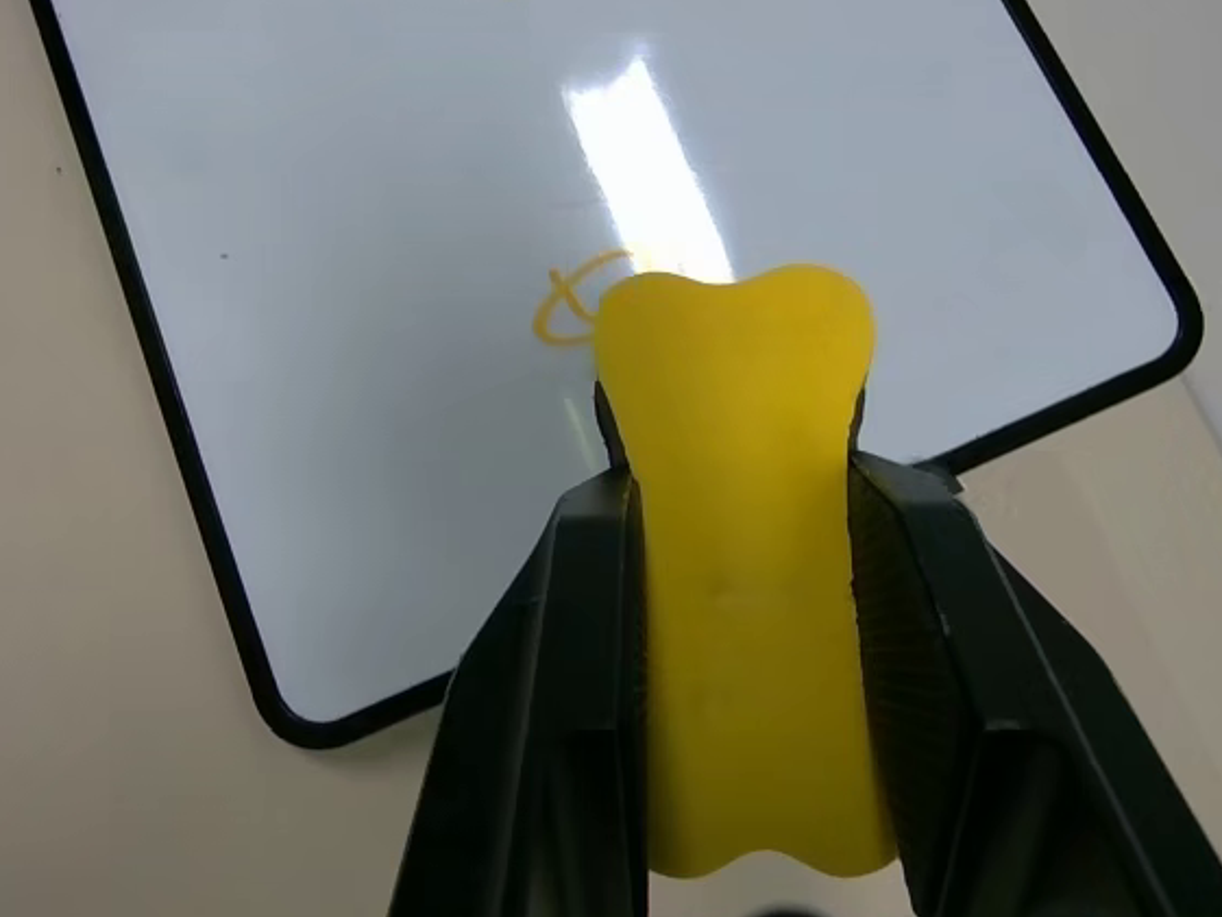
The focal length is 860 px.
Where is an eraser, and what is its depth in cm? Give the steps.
Pixel: (746, 549)
Endpoints: (732, 284), (756, 850)
Size in the image = sqrt((756 - 732)^2 + (850 - 284)^2) = 567 px
True size: about 6.0 cm
Distance = focal length * true size / size in the image = 860 * 6.0 / 567 = 9.1 cm
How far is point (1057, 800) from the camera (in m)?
0.06
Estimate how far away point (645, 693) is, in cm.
7.7
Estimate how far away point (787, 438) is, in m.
0.09
